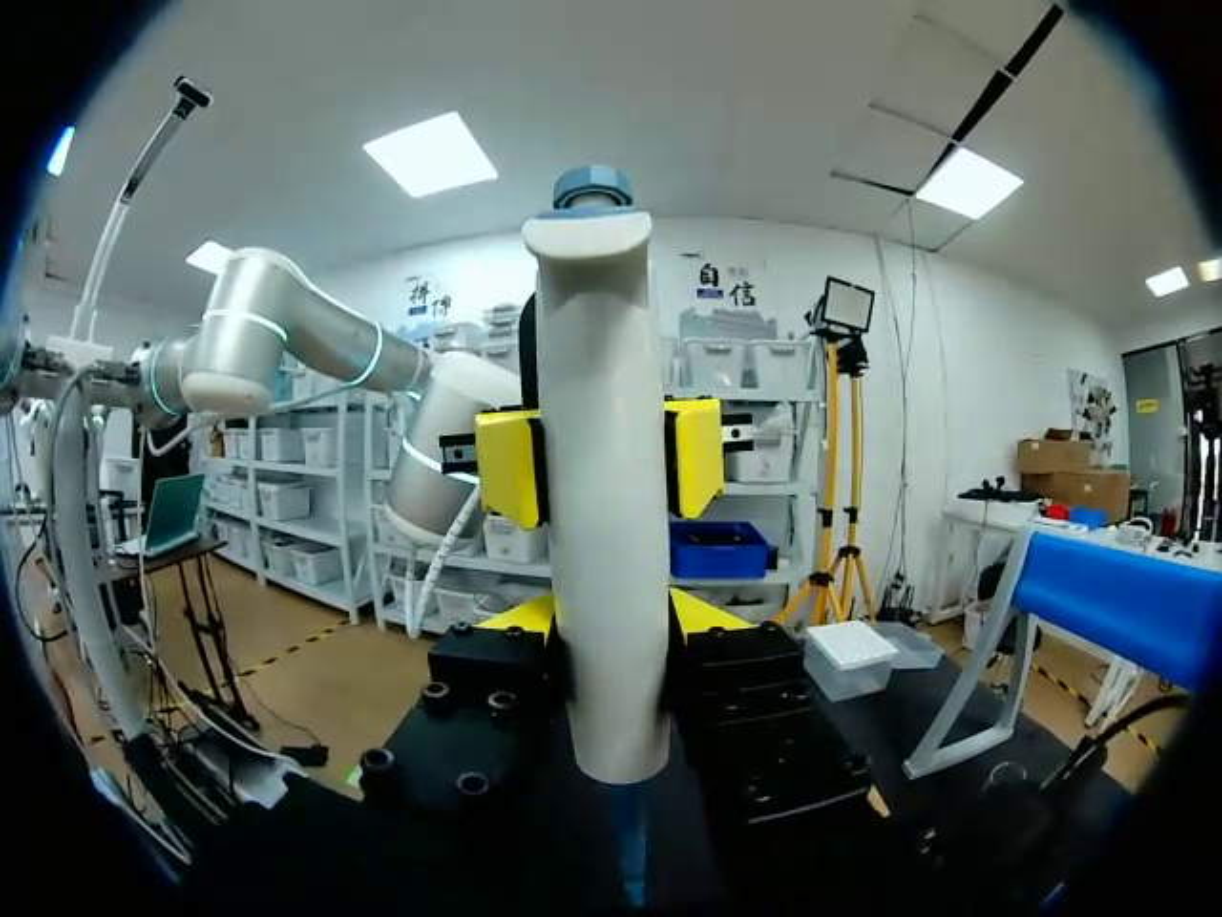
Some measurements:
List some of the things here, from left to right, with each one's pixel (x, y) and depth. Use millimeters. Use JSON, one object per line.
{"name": "white storage bin", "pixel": [275, 446], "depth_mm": 2078}
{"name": "white storage bin", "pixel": [277, 501], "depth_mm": 2053}
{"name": "white storage bin", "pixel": [314, 564], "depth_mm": 2081}
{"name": "white storage bin", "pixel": [319, 444], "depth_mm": 1967}
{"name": "white storage bin", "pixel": [386, 533], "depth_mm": 1931}
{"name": "white storage bin", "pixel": [505, 539], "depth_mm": 1844}
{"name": "white storage bin", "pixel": [505, 354], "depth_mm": 1856}
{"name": "blue plastic bin", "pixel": [697, 549], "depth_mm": 1655}
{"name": "white storage bin", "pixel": [715, 365], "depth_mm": 1776}
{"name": "white storage bin", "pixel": [770, 459], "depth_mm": 1662}
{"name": "white storage bin", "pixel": [781, 365], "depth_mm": 1718}
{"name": "yellow tripod", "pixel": [831, 583], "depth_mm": 1520}
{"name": "white storage bin", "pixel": [848, 660], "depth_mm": 413}
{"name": "clear plastic container", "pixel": [917, 650], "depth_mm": 439}

